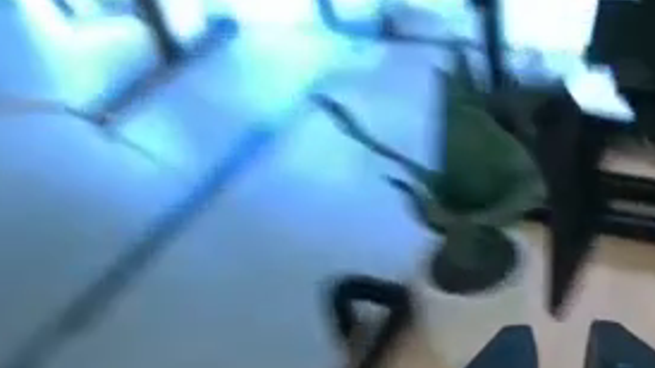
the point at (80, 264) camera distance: 222 centimetres.
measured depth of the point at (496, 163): 50 centimetres.
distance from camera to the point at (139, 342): 193 centimetres.
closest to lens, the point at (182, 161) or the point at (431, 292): The point at (431, 292).
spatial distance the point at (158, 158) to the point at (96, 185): 19 centimetres.
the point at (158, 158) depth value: 258 centimetres.
